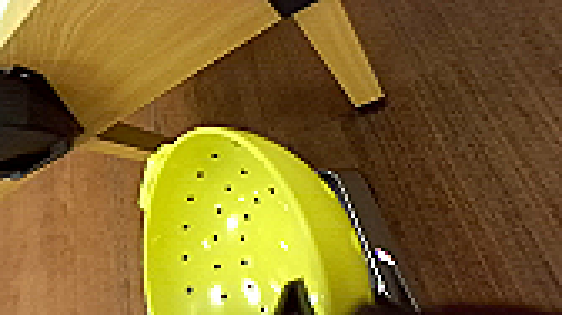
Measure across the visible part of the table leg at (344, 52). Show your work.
Real span ≈ 7.2 cm
Endpoints: (327, 61), (360, 45)
Span in pixels = √((360 - 327)² + (61 - 45)²) = 37 px
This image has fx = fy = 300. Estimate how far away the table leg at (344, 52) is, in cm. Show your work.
Distance = focal length × real span / span in pixels = 300 × 7.2 / 37 = 58.4 cm
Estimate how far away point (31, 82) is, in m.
0.284
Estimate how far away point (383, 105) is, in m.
0.851
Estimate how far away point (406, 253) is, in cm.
76.2
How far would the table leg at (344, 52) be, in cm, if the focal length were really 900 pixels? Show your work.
Distance = focal length × real span / span in pixels = 900 × 7.2 / 37 = 175.1 cm
